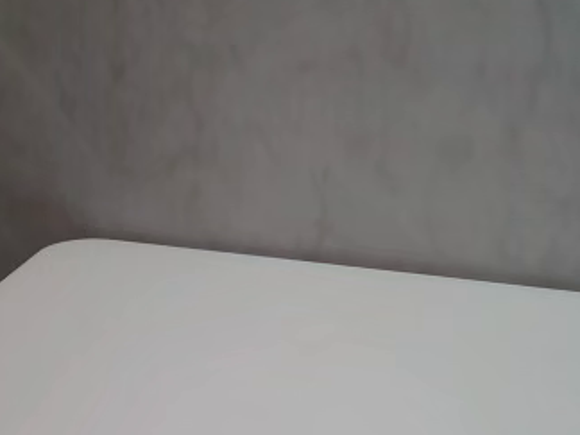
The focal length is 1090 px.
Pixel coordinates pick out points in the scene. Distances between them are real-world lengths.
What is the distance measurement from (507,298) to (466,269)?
0.03 m

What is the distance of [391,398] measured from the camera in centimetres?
39.2

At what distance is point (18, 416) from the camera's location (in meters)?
0.37

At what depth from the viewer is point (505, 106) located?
1.547 ft

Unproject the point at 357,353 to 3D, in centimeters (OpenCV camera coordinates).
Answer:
(2.6, 5.3, 42.6)

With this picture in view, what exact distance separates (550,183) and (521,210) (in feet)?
0.06

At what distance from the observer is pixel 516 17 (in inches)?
17.98

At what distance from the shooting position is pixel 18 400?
38.0cm

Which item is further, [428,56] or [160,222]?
[160,222]

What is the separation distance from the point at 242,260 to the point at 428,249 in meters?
0.09

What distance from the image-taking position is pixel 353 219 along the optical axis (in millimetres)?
512

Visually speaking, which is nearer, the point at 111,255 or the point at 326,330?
the point at 326,330

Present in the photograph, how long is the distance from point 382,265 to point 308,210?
44mm

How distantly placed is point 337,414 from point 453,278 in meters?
0.15

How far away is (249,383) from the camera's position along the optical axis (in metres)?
0.40

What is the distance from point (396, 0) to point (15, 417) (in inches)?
9.22

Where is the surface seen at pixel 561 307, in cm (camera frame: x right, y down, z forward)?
(11.6, 3.9, 47.0)

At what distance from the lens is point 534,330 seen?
450 millimetres

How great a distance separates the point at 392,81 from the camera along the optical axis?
48.1 cm

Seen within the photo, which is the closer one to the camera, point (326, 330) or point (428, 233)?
point (326, 330)

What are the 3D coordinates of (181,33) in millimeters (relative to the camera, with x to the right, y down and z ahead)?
(-49, -84, 500)
